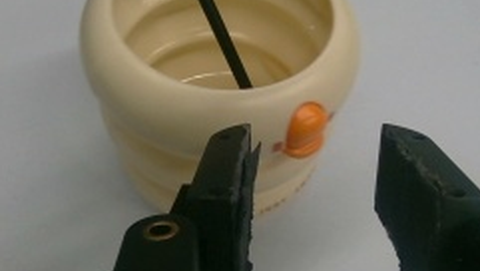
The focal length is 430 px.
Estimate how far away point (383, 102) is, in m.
0.269
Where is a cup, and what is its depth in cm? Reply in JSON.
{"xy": [172, 98], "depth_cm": 13.3}
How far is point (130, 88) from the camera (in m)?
0.136
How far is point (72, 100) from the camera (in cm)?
24.0
